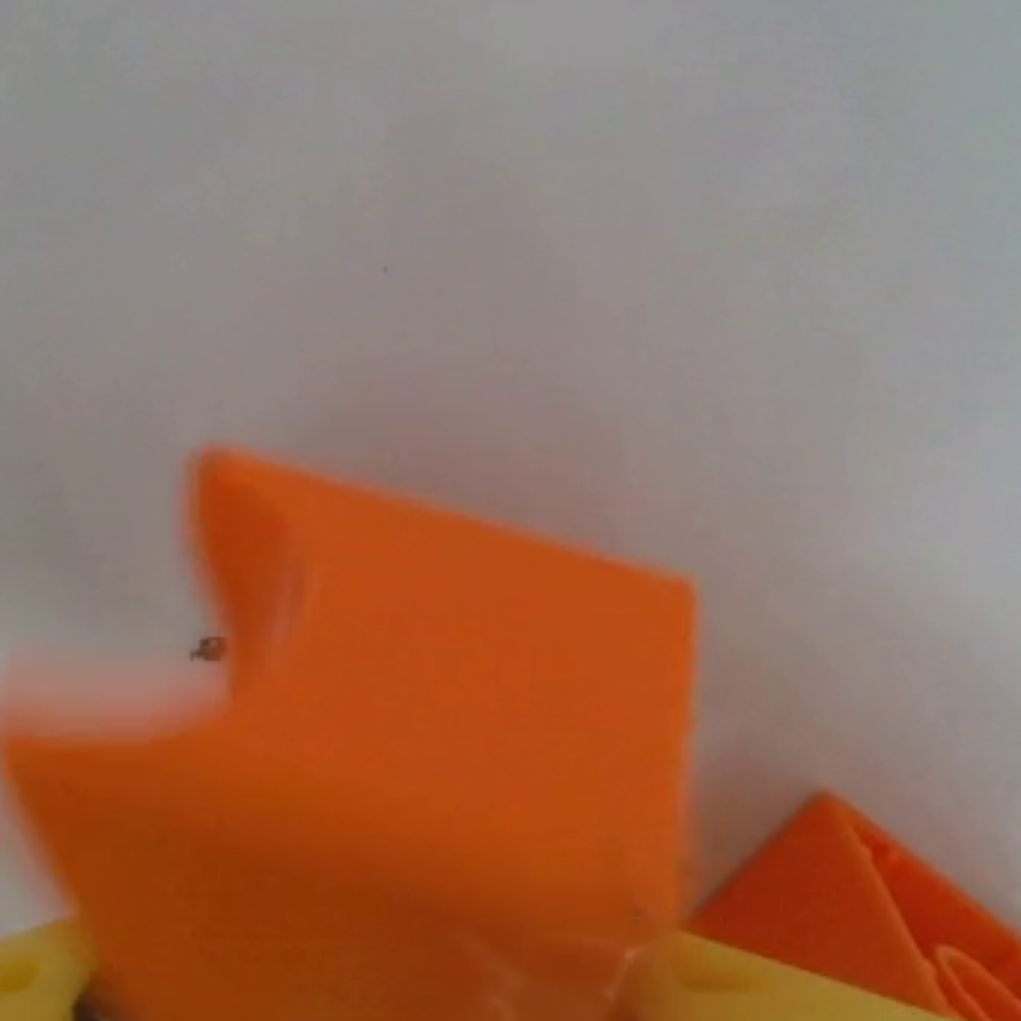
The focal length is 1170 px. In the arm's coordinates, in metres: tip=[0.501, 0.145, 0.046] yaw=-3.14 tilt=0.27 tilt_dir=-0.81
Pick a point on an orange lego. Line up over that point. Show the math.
Orange lego: at (400, 781)
Where the gripper would land: (356, 969)
Gap right in the picture ≈ 0.006 m
Gap up in the picture ≈ 0.028 m
Picture right, in the arm's axes = (cos(yaw), sin(yaw)) = (cos(-3.14), sin(-3.14)) = (-1.000, -0.002)
Picture up, in the arm's axes = (-sin(yaw), cos(yaw)) = (0.002, -1.000)
Move = gap right × picture right + gap up × picture up = 0.006 × (-1.000, -0.002) + 0.028 × (0.002, -1.000) = (-0.006, -0.028) m
Target = tip + move = (0.501, 0.145) + (-0.006, -0.028) = (0.495, 0.117) m
Length of the move = √((-0.006)² + (-0.028)²) = 0.029 m
Lined up already (within 0.02 m)? 0.029 ≥ 0.02, so no
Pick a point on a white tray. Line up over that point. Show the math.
White tray: at (817, 186)
Where the gripper would land: (356, 969)
Gap right in the picture ≈ 0.033 m
Gap up in the picture ≈ 0.061 m
Picture right, in the arm's axes = (cos(yaw), sin(yaw)) = (cos(-3.14), sin(-3.14)) = (-1.000, -0.002)
Picture up, in the arm's axes = (-sin(yaw), cos(yaw)) = (0.002, -1.000)
Move = gap right × picture right + gap up × picture up = 0.033 × (-1.000, -0.002) + 0.061 × (0.002, -1.000) = (-0.033, -0.061) m
Target = tip + move = (0.501, 0.145) + (-0.033, -0.061) = (0.468, 0.084) m
Length of the move = √((-0.033)² + (-0.061)²) = 0.069 m
Lined up already (within 0.02 m)? 0.069 ≥ 0.02, so no
